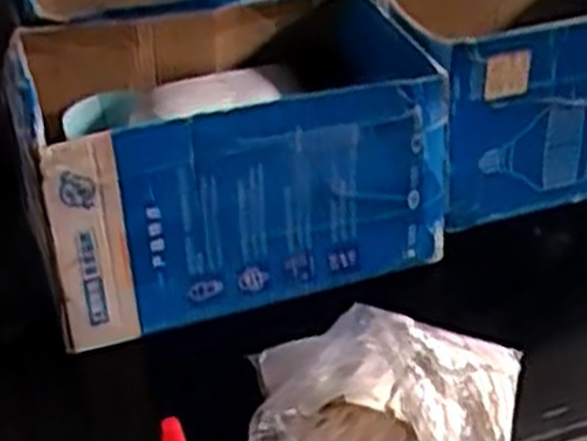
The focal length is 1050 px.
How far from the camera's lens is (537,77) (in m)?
0.76

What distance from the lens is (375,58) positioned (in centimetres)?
83.9

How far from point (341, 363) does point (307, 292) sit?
132mm

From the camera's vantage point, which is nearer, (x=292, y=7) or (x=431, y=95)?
(x=431, y=95)

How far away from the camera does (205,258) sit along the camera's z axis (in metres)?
0.70

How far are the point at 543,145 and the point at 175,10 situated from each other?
289mm

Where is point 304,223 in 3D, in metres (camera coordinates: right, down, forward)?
(0.008, 0.002, 0.722)

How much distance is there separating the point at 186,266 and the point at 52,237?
0.09m

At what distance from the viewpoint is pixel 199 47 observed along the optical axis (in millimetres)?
794

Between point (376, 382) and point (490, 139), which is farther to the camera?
point (490, 139)

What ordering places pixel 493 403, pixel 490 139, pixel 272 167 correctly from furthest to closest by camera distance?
pixel 490 139, pixel 272 167, pixel 493 403

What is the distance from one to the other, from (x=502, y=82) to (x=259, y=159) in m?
0.20

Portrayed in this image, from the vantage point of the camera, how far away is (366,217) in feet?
2.42

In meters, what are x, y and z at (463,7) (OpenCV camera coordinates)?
(0.138, -0.173, 0.853)

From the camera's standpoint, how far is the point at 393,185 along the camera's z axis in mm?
722

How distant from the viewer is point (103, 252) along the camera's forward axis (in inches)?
26.69

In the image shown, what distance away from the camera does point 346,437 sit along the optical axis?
600 mm

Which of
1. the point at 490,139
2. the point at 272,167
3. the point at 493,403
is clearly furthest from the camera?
the point at 490,139

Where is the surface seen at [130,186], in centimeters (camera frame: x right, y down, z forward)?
(-9.9, -2.0, 64.9)

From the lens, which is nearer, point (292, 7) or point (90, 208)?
point (90, 208)

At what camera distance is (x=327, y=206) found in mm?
718

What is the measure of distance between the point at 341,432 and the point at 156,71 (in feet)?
1.12

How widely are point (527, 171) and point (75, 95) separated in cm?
35.1
